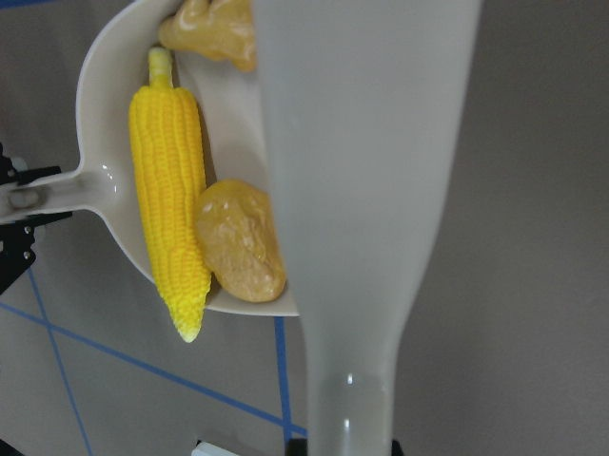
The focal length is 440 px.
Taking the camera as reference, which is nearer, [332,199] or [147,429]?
[332,199]

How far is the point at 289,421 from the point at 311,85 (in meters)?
0.396

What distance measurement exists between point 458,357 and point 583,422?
0.279 ft

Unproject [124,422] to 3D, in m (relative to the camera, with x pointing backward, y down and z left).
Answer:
(-0.614, 0.274, 0.254)

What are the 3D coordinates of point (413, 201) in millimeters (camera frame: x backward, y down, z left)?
(-116, -7, -28)

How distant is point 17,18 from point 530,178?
0.454m

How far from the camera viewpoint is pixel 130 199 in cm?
33.9

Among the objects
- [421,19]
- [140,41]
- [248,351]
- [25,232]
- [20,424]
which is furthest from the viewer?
[20,424]

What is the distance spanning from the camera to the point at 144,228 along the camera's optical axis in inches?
12.34

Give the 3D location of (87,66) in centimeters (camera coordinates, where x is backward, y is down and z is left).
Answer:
(-29.3, -10.7, 14.6)

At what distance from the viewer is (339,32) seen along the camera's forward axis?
10.3 centimetres

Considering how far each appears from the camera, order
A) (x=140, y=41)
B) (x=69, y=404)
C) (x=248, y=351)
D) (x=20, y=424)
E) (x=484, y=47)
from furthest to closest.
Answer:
1. (x=20, y=424)
2. (x=69, y=404)
3. (x=248, y=351)
4. (x=140, y=41)
5. (x=484, y=47)

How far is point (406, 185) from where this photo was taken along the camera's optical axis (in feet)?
0.373

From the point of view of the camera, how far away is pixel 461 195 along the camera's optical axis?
0.265m

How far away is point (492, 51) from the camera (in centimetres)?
22.9

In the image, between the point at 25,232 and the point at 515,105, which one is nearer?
the point at 515,105

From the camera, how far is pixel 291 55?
0.109 m

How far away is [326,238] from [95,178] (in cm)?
27.4

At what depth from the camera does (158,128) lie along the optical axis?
0.300 metres

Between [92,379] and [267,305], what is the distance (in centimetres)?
42.9

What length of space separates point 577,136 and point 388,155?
166 millimetres

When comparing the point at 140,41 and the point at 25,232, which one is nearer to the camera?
the point at 140,41

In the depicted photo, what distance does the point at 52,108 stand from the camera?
428 millimetres
